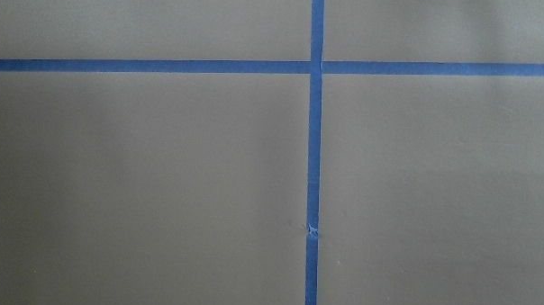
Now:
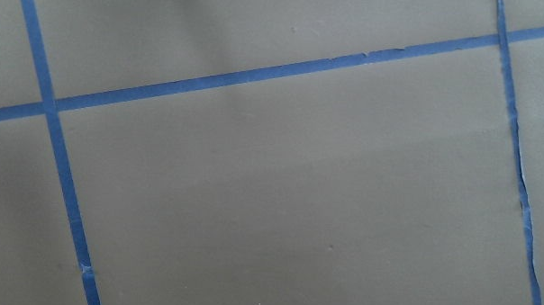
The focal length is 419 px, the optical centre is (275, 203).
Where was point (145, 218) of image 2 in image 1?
[379, 193]
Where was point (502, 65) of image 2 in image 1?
out of view
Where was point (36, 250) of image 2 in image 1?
[272, 202]
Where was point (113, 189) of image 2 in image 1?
[355, 159]
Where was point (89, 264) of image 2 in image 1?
[316, 226]
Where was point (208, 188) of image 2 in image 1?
[448, 177]
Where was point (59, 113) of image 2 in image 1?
[323, 75]
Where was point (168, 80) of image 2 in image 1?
[435, 60]
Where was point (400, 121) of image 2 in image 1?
out of view
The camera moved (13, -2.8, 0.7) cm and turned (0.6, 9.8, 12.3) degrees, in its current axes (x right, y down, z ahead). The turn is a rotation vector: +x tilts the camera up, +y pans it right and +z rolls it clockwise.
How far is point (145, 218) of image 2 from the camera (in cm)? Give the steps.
In image 1: (379, 193)
Lens distortion: small
Corrected for the turn = (379, 193) rotated by (-0.6, -9.8, -12.3) degrees = (302, 184)
Disparity in x = 302 - 145 = 157 px
Pixels from centre = 302 - 275 = 27 px
Depth = (focal length × move right - pixels from centre × move ahead) / disparity = (419 × 13 - 27 × 0.7) / 157 = (5447 - 18.9) / 157 = 5428.1 / 157 = 34.6 cm
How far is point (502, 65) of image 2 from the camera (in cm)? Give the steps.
In image 1: out of view, so can't triangulate
Depth ≈ 38.8 cm
